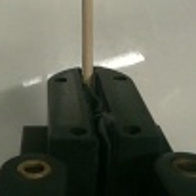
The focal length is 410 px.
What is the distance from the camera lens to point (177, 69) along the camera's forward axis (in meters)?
0.143

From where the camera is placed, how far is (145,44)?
0.472ft

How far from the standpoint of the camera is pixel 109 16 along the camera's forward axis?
14.4cm

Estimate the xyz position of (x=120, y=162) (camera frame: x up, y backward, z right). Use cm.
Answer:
(-1.2, -7.6, 0.4)

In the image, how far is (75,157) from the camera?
0.077 m

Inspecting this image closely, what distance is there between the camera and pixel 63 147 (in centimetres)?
7.7

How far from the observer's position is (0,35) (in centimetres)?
13.0

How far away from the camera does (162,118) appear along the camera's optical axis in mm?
134

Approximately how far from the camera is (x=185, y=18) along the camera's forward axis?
153 mm

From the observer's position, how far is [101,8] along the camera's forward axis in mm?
145

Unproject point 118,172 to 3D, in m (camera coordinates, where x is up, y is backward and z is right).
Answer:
(-0.013, -0.077, 0.004)

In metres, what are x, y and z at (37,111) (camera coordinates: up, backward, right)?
(-0.004, -0.123, -0.019)
